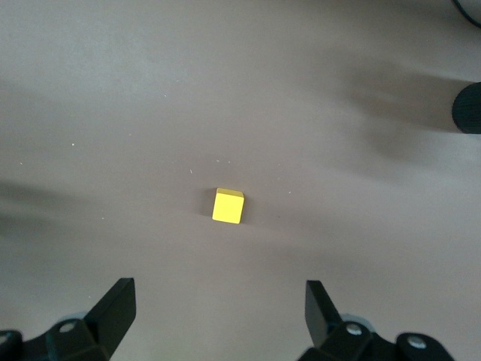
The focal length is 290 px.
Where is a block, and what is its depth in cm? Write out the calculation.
Position in the image: (228, 207)
Endpoints: (214, 203), (242, 208)
Apparent size = √((242 - 214)² + (208 - 203)²) = 28 px
Actual size ≈ 5.1 cm
Depth = focal length · actual size / apparent size = 290 · 5.1 / 28 = 52.8 cm
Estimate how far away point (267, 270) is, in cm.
59.8
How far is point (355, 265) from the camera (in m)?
0.606
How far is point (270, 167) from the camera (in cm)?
55.7
